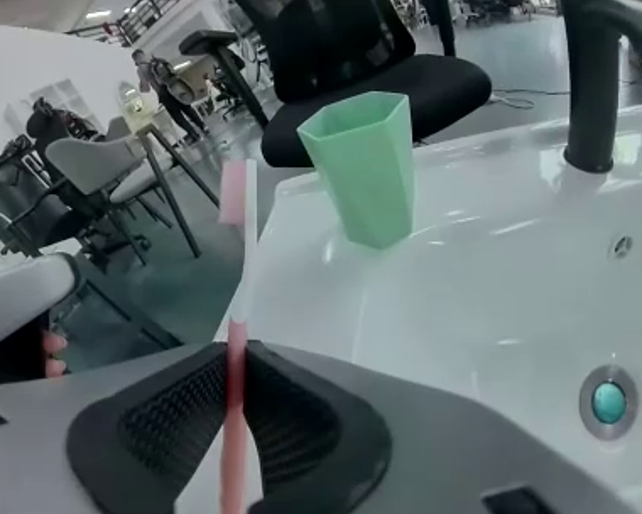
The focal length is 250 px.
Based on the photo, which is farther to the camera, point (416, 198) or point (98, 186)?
point (98, 186)

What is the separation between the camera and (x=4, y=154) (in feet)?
2.549

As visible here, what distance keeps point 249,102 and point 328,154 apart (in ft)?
1.994

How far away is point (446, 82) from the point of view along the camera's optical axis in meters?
0.430

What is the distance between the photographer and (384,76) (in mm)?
613

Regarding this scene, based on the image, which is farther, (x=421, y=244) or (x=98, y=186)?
(x=98, y=186)

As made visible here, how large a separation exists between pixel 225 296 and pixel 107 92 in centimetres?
371.0

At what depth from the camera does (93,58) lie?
193.8 centimetres

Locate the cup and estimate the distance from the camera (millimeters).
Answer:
(362, 168), 141 millimeters

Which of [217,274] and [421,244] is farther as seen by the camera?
[217,274]

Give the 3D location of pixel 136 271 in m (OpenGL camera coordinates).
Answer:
(-1.004, -0.112, -1.176)

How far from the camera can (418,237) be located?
185 millimetres

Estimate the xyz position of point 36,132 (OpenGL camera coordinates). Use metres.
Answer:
(-1.634, 0.707, -0.779)

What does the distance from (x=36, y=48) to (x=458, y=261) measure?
4.164 m

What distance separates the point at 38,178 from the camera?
1.004m

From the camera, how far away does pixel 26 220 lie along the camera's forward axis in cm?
91.7

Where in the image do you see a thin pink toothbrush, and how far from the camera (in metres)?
[237,339], 0.102 metres

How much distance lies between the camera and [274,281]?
0.199 m

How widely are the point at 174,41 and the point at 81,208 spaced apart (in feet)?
16.604
